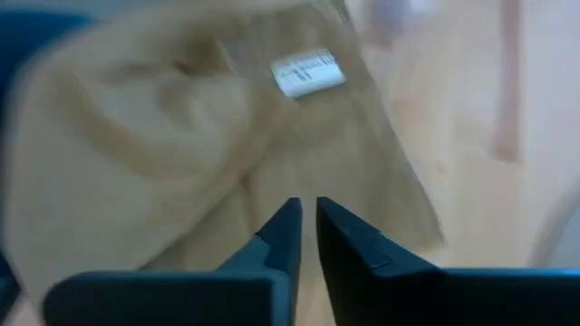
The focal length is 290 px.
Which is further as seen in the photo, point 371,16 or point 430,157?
point 371,16

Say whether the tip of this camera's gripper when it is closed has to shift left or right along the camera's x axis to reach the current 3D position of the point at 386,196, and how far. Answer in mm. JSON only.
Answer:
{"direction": "right", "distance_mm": 55}

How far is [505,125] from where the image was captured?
0.211 metres

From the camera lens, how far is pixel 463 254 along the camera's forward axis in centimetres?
17.8

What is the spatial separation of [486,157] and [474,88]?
5.9 centimetres

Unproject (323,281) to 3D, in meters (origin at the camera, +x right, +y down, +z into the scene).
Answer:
(0.021, 0.072, 0.180)

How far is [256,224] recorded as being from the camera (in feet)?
0.649

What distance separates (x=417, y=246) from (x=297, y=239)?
0.439ft

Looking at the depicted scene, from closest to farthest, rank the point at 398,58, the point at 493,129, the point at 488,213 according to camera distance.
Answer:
the point at 488,213
the point at 493,129
the point at 398,58

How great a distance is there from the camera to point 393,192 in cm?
19.9

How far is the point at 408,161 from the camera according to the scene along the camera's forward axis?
20.7 centimetres

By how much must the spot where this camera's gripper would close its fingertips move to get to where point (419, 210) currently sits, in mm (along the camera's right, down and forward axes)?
(74, 12, 83)

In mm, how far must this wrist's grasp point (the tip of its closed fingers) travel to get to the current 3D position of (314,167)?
104

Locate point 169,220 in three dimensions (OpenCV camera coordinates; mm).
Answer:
(-79, 38, 194)

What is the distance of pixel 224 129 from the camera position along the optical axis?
21.1 cm

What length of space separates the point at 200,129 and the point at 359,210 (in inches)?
4.85

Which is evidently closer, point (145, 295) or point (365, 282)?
point (145, 295)

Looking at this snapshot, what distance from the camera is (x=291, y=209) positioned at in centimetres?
9.3

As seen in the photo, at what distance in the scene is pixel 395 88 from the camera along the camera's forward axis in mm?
234

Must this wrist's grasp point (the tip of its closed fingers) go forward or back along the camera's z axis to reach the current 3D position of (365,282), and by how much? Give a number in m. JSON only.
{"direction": "back", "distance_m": 0.049}

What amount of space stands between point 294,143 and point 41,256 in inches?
7.22

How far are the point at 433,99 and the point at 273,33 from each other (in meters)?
0.151

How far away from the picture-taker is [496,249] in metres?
0.177

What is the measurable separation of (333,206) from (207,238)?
126mm

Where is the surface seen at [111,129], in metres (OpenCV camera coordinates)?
(-0.125, -0.024, 0.206)

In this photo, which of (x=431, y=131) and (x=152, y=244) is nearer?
(x=152, y=244)

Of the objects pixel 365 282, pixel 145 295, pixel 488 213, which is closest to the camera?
pixel 145 295
